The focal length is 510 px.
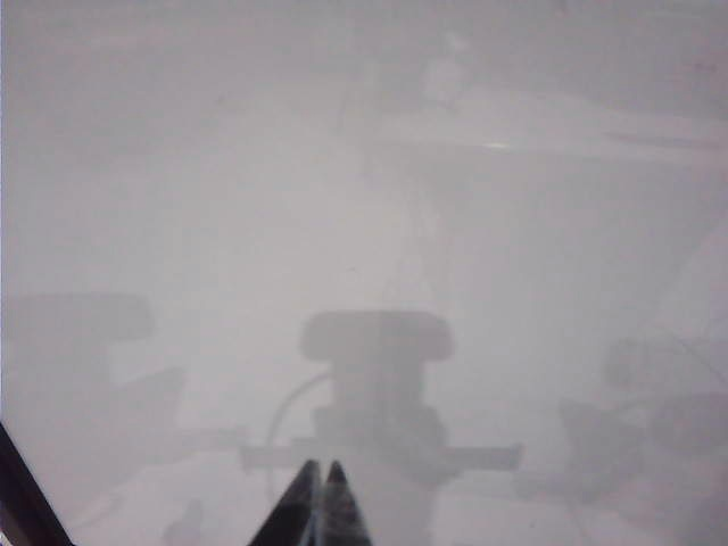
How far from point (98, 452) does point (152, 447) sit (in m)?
0.03

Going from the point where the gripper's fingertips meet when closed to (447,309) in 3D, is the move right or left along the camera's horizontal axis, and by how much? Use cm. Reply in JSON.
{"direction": "right", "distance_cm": 4.6}

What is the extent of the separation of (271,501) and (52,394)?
13.5 cm

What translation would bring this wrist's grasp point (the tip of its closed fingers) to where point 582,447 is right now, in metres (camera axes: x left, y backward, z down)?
(-0.126, -0.194, 0.059)

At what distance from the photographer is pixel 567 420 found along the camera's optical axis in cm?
28.7

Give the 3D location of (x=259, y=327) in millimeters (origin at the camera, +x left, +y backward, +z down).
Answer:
(58, -262, 27)

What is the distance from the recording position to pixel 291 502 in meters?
0.08

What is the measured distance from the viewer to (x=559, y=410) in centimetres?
28.4

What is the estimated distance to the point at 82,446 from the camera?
0.29 meters

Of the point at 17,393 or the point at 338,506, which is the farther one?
the point at 17,393

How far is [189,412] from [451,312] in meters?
0.15

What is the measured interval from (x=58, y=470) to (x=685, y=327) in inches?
13.92

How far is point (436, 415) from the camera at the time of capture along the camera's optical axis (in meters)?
0.28

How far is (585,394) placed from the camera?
28.1 centimetres

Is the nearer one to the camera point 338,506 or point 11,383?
point 338,506

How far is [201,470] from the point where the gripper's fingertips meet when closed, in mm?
235

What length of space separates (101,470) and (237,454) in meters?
0.08

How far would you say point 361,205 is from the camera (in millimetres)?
234

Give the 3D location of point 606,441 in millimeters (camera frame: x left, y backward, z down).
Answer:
(-129, -288, 93)

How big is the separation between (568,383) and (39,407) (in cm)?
28.9

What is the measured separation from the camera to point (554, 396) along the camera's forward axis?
0.28 metres

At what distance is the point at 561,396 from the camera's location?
0.924 feet

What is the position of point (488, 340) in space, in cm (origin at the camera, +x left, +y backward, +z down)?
(-5.9, -26.5, 3.4)

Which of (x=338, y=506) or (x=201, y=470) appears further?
(x=201, y=470)
